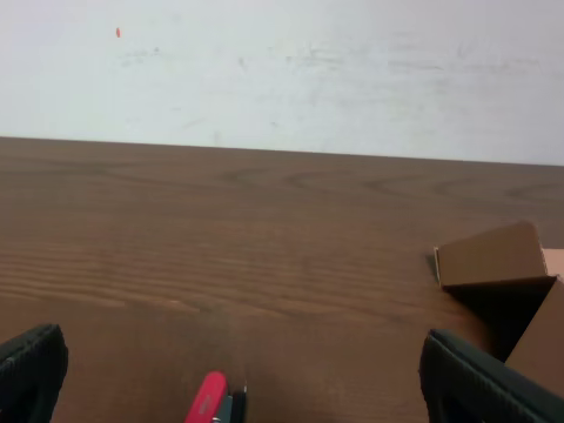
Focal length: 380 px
The box at <499, 259> is located 26.9 cm from the end effector's fingertips.
